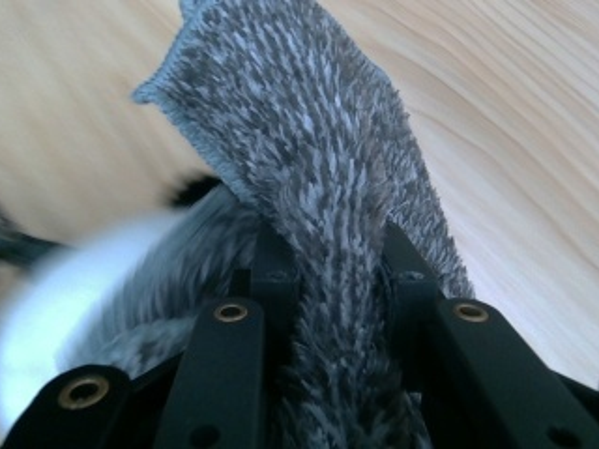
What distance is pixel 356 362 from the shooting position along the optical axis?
0.076m

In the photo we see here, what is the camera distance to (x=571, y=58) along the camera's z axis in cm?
20.0

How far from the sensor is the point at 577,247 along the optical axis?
7.22 inches

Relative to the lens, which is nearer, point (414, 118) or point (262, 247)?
point (262, 247)

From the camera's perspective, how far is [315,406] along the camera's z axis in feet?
0.242

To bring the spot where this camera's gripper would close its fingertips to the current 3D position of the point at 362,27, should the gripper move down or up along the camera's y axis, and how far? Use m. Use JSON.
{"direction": "up", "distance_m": 0.115}

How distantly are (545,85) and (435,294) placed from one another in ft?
0.576

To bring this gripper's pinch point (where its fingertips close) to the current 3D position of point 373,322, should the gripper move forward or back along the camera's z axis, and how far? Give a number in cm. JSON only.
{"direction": "back", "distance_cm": 3.4}

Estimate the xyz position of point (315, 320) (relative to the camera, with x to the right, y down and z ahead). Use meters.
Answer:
(0.003, 0.019, 0.078)

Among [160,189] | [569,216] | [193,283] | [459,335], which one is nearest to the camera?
[459,335]

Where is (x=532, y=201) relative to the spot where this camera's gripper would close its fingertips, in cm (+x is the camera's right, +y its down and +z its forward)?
(10.2, -1.7, 7.8)

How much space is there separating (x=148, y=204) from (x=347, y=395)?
7.12 inches

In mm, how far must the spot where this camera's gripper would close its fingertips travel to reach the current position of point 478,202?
114

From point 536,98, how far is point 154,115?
0.665 feet

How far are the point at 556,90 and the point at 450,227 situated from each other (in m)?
0.085

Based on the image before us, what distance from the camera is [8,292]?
0.752 feet

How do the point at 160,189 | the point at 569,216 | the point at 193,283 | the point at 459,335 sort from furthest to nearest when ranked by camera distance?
the point at 160,189
the point at 569,216
the point at 193,283
the point at 459,335

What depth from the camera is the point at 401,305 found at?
7.6 cm

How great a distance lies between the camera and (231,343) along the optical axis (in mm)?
63

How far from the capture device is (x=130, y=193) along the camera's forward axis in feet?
0.745

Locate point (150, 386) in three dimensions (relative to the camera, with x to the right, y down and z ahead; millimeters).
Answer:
(-24, 26, 64)

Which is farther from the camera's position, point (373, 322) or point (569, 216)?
point (569, 216)

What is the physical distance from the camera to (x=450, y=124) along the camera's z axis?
204 millimetres

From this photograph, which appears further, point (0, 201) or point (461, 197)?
point (0, 201)

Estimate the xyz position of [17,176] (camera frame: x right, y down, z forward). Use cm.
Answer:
(-17.1, -2.9, 24.3)

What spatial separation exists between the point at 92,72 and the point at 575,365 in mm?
300

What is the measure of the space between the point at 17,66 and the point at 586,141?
332 millimetres
